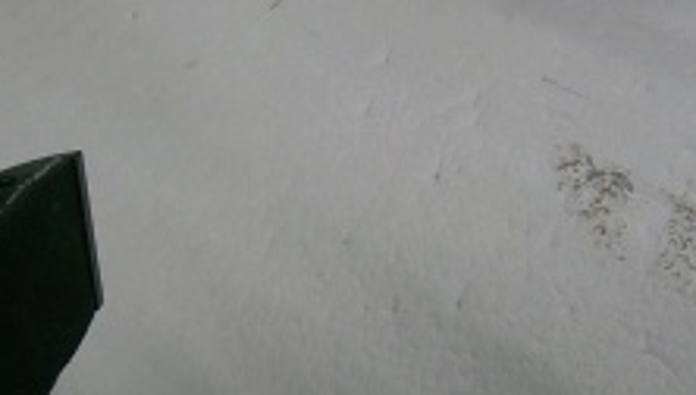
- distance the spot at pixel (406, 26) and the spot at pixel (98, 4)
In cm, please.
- ~9.8 cm
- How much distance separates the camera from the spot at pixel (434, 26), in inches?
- ~7.6 in
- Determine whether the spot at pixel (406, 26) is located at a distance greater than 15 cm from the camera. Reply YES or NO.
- YES
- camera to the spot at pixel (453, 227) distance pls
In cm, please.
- ~15.5 cm
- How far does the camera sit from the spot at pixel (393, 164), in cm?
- ~16.6 cm
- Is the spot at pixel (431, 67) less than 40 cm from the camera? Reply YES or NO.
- YES
